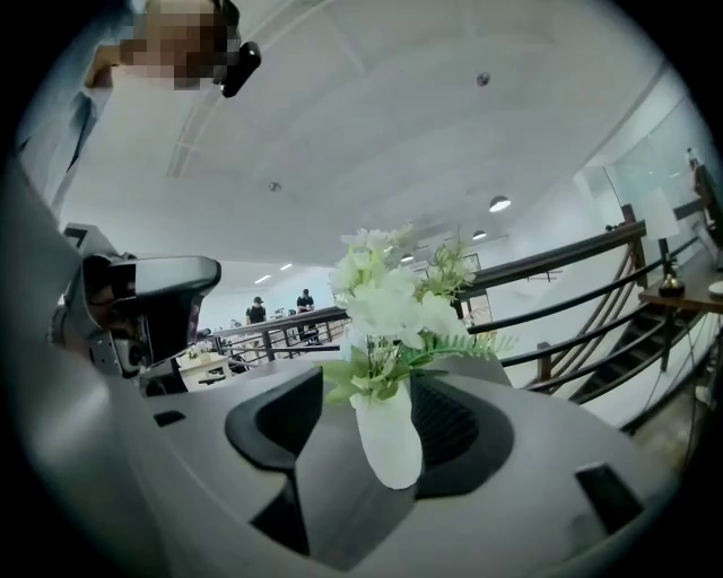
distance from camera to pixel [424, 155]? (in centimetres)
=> 291.3 centimetres, roughly.
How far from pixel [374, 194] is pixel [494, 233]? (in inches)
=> Estimated: 193.8 inches.
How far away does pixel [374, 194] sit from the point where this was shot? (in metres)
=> I'd say 4.002 metres.
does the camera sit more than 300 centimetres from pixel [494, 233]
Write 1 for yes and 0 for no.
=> 1
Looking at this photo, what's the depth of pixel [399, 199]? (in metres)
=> About 4.351 metres.
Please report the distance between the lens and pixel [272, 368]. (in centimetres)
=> It's 87.1 centimetres away.
